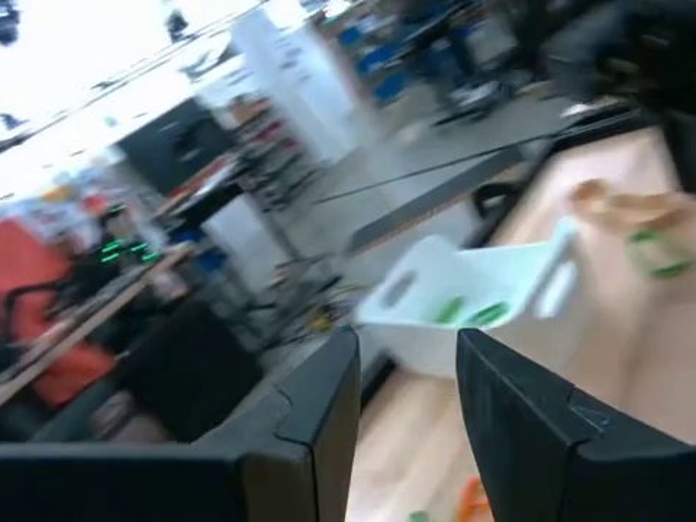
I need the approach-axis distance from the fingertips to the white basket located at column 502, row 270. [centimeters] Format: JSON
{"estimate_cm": 35.5}
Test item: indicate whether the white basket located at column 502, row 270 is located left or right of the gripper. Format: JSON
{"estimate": "right"}
